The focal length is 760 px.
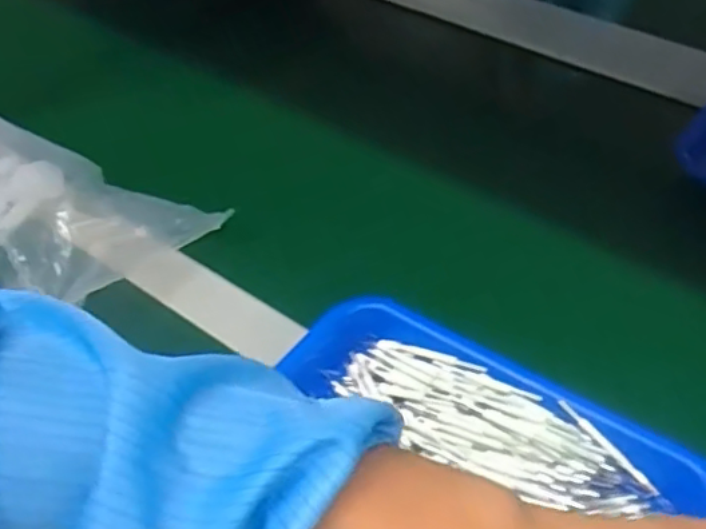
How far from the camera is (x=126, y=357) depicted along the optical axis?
0.29 meters

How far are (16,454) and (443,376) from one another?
0.752ft

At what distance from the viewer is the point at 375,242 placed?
83.8cm

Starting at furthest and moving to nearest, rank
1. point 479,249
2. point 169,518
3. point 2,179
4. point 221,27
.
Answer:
1. point 221,27
2. point 479,249
3. point 2,179
4. point 169,518

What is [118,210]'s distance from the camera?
556mm

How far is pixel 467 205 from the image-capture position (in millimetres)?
762

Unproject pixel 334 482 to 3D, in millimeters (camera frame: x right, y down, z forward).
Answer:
(-6, 78, 270)

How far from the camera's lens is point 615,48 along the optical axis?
29.78 inches

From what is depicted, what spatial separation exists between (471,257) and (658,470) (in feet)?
1.39

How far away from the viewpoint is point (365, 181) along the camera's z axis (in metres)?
0.78

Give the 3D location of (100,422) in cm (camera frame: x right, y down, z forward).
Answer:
(-9.0, 5.7, 28.0)

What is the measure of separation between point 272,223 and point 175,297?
0.33m

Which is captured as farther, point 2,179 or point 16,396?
point 2,179

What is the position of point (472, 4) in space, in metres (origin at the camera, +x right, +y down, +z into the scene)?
(0.130, -0.280, 0.811)

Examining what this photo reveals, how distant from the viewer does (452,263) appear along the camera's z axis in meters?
0.81

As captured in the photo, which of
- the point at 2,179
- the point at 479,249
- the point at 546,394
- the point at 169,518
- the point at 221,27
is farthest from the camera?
the point at 221,27

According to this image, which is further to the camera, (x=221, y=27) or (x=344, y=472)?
(x=221, y=27)

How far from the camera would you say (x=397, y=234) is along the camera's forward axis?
0.82 metres

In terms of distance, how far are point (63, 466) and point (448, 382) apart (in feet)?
0.71

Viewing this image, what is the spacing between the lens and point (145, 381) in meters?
0.29

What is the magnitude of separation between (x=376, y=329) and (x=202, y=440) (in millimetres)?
196

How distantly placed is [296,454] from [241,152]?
0.58 m
